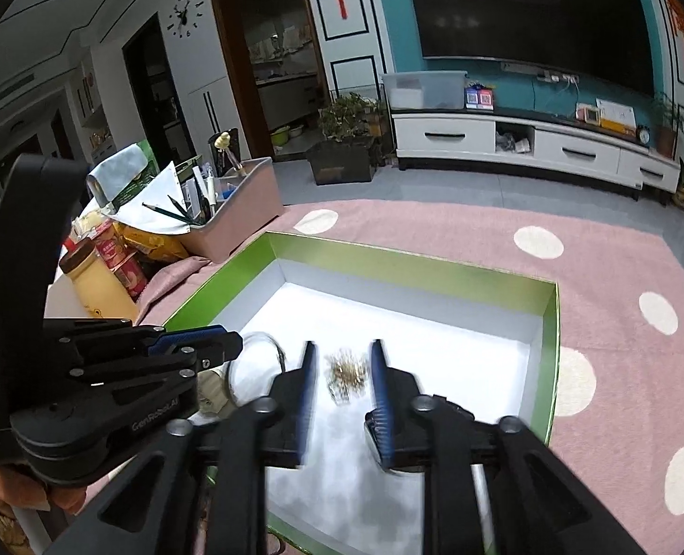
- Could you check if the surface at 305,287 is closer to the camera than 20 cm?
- No.
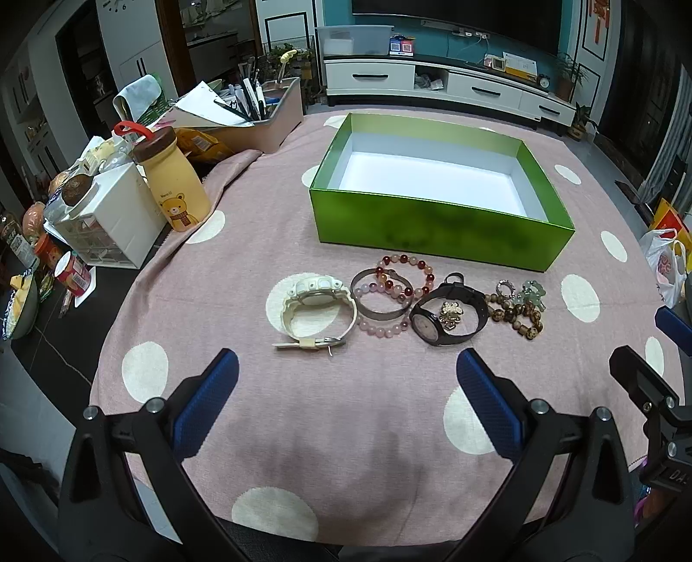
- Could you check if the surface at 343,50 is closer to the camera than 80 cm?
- No.
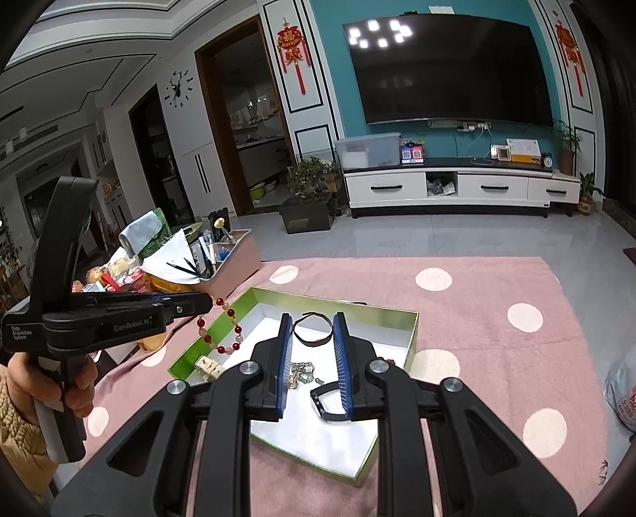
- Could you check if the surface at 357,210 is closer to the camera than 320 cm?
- Yes.
